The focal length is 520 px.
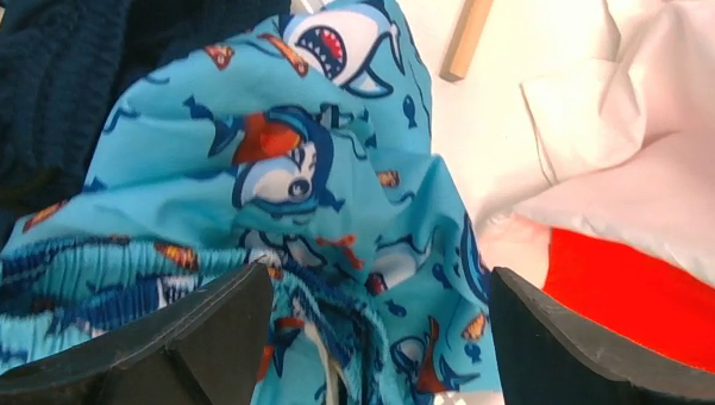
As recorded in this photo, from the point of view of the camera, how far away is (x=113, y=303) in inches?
6.82

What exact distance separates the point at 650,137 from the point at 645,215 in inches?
3.87

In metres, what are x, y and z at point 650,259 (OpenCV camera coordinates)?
(0.191, 0.037, 0.322)

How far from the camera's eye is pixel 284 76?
0.190 m

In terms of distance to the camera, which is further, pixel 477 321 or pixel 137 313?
pixel 477 321

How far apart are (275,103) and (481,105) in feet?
0.725

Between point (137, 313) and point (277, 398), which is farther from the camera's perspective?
point (277, 398)

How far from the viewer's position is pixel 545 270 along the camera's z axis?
1.305ft

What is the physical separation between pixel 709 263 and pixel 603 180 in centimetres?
12.3

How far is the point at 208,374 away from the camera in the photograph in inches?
4.18

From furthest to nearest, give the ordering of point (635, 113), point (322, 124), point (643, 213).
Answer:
point (635, 113) > point (643, 213) > point (322, 124)

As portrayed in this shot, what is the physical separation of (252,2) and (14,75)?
0.095 meters

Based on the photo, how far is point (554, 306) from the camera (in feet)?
0.337

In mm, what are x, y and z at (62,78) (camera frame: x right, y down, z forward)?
(-111, -47, 203)

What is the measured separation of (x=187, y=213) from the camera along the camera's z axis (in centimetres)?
18.5

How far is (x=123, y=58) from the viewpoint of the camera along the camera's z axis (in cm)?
22.2

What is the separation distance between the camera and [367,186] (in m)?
0.211

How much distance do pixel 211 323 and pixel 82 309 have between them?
0.087 metres

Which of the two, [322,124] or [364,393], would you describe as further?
[364,393]

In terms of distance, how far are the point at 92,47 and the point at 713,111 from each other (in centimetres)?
32.3

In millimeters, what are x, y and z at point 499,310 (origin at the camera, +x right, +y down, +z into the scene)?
(37, 28, 133)

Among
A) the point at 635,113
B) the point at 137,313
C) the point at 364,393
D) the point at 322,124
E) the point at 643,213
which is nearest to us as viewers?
the point at 137,313

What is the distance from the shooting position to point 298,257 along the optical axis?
0.219 m
